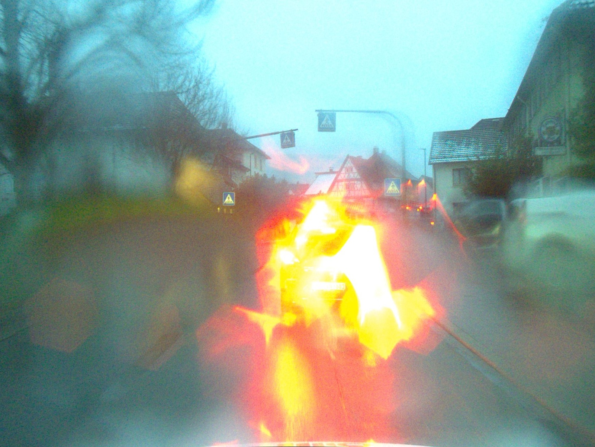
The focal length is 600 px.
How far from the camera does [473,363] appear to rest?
6.61 meters

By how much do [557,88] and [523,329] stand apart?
18568 mm

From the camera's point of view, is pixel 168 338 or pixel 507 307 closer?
pixel 168 338

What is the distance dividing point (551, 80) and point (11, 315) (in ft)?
74.1

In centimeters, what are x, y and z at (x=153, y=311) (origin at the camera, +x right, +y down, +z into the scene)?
(-237, 138, 991)

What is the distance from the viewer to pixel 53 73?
46.6 feet

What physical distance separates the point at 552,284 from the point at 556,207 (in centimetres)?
138

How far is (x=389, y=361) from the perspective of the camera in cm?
664

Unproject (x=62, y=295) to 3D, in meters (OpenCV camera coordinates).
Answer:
(-4.27, 1.25, 10.90)

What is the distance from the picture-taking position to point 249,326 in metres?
8.72

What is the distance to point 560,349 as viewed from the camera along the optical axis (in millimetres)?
6897

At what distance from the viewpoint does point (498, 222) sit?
22.1 metres

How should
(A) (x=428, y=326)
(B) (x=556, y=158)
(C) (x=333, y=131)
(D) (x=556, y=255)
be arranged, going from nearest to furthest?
(A) (x=428, y=326), (D) (x=556, y=255), (B) (x=556, y=158), (C) (x=333, y=131)

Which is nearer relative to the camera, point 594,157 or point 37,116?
point 37,116

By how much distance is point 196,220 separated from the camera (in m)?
44.0

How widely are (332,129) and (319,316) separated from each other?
19.0 meters

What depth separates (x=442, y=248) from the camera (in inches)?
1066

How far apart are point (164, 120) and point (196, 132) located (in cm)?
182

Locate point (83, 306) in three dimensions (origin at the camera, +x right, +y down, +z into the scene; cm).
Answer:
(-371, 138, 1041)

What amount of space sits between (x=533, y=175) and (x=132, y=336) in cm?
2647

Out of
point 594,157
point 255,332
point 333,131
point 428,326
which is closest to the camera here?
point 255,332

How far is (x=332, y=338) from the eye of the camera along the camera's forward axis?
9284mm

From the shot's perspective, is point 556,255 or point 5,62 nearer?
point 556,255
